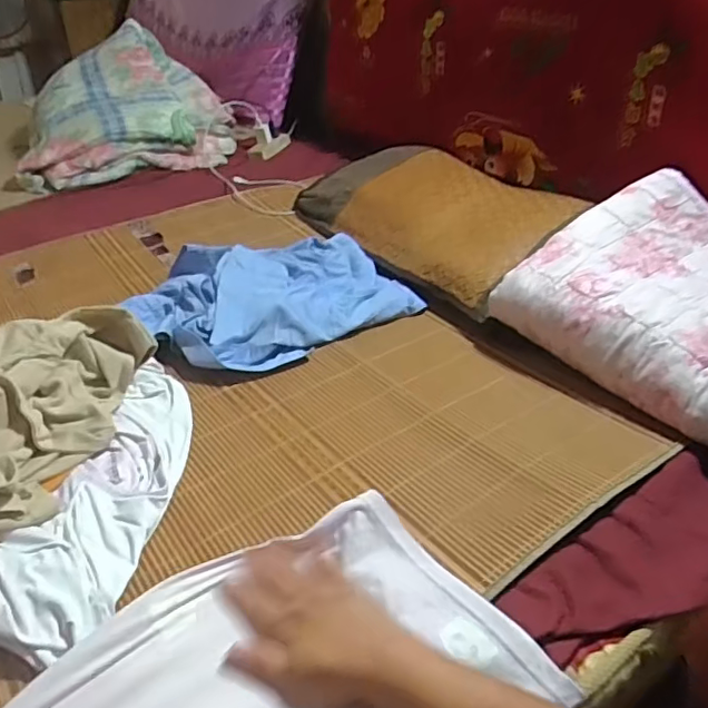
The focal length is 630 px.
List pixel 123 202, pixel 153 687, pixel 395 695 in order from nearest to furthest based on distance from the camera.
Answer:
1. pixel 395 695
2. pixel 153 687
3. pixel 123 202

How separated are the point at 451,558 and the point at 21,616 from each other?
1.203 feet

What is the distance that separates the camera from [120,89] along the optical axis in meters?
1.514

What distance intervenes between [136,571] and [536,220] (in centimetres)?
77.6

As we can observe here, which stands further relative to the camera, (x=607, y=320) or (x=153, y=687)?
(x=607, y=320)

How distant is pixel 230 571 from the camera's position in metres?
0.565

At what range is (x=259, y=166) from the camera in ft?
5.214

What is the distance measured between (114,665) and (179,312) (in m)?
0.529

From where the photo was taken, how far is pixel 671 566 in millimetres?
577

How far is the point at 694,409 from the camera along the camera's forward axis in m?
0.676

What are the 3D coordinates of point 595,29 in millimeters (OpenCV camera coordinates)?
(375, -505, 973)

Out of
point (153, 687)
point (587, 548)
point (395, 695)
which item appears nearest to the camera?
point (395, 695)

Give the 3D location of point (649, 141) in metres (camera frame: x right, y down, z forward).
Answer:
(0.462, -0.331, 0.977)

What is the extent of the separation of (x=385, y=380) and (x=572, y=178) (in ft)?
1.788

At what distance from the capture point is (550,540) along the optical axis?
1.902 feet

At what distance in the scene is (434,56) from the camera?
49.11 inches

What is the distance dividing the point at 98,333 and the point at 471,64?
849 millimetres

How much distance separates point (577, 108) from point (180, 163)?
3.025 feet

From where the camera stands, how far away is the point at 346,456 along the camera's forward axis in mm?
711

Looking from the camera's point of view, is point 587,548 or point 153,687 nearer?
point 153,687

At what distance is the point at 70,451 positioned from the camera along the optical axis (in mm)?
686

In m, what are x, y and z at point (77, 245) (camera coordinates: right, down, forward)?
(-0.507, -0.199, 1.145)

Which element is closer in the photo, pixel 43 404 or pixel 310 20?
pixel 43 404
